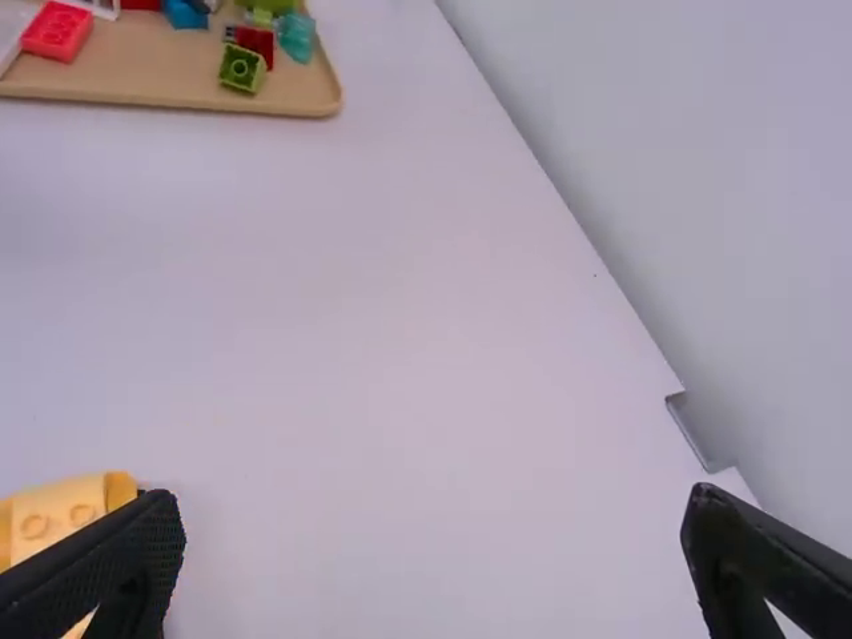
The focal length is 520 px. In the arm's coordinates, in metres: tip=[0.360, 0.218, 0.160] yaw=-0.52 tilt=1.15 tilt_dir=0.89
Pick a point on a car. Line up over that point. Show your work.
Car: pixel (60, 517)
Spot straight below the gripper: below the image
Gap right in the image: about -0.106 m
Gap up in the image: about 0.037 m
Image right, in the arm's axes = (cos(yaw), sin(yaw)) = (cos(-0.52), sin(-0.52)) = (0.868, -0.497)
Image up, in the arm's axes = (-sin(yaw), cos(yaw)) = (0.497, 0.868)
Move = gap right * image right + gap up * image up = -0.106 * (0.868, -0.497) + 0.037 * (0.497, 0.868) = (-0.074, 0.085) m
Goal = tip + move = (0.360, 0.218) + (-0.074, 0.085) = (0.286, 0.303) m
Distance to move = sqrt((-0.074)^2 + 0.085^2) = 0.113 m
Lined up to begin with (within 0.02 m)? 0.113 >= 0.02, so no
